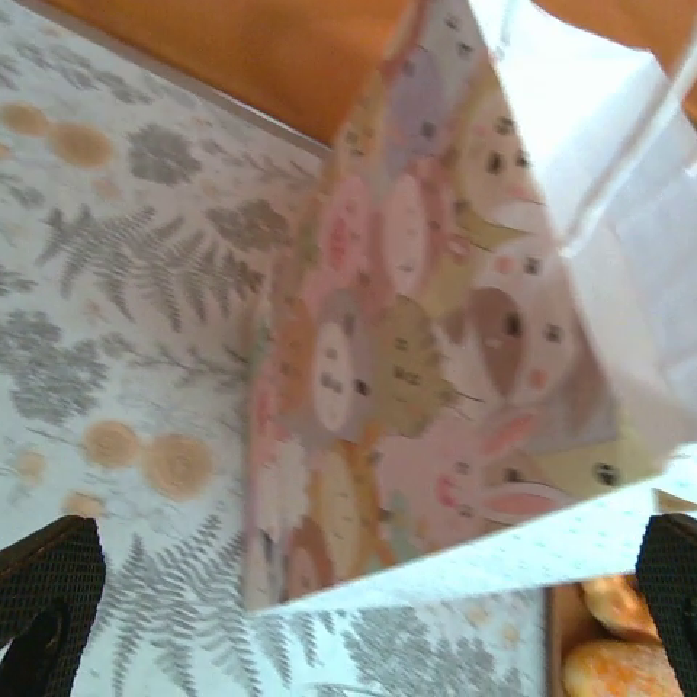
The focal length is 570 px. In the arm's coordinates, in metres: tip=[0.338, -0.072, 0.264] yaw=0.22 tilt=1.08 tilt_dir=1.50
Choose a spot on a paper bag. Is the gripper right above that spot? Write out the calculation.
Paper bag: pixel (478, 398)
Spot straight below the gripper: (134, 641)
Gap right in the image ≈ 0.054 m
Gap up in the image ≈ 0.054 m
Image right, in the arm's axes = (cos(yaw), sin(yaw)) = (cos(0.22), sin(0.22)) = (0.976, 0.218)
Image up, in the arm's axes = (-sin(yaw), cos(yaw)) = (-0.218, 0.976)
Move = gap right × image right + gap up × image up = 0.054 × (0.976, 0.218) + 0.054 × (-0.218, 0.976) = (0.041, 0.064) m
New position = tip + move = (0.338, -0.072) + (0.041, 0.064) = (0.379, -0.008) m
Distance to move = √(0.041² + 0.064²) = 0.076 m
Lined up (within 0.02 m)? 0.076 ≥ 0.02, so no
